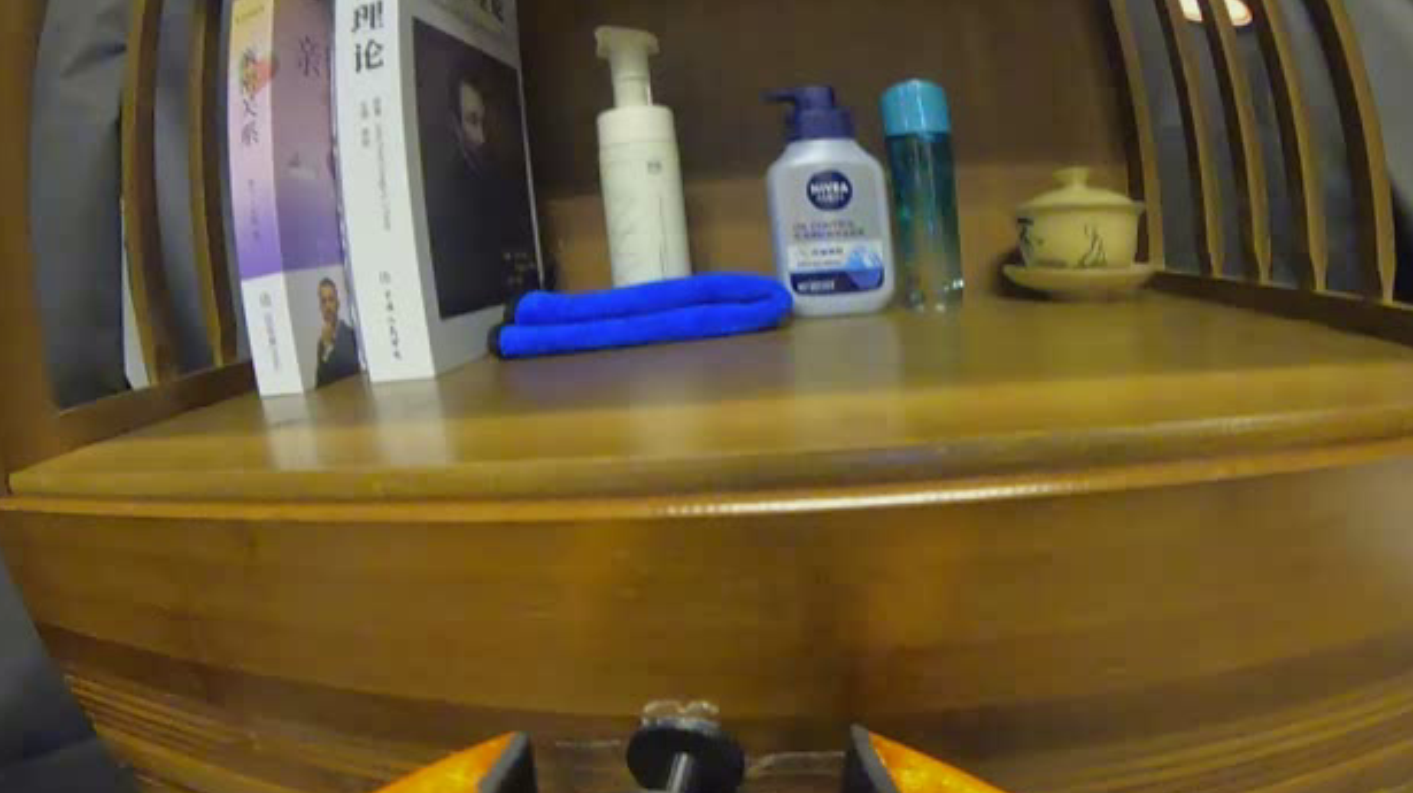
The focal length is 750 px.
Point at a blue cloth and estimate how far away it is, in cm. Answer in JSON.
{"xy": [699, 306], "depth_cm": 33.0}
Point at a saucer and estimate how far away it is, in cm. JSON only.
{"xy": [1067, 283], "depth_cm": 36.1}
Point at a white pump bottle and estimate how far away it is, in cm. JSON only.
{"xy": [639, 122], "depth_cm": 35.9}
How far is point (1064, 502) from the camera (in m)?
0.134
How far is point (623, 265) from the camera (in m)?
0.380
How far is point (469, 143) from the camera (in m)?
0.341
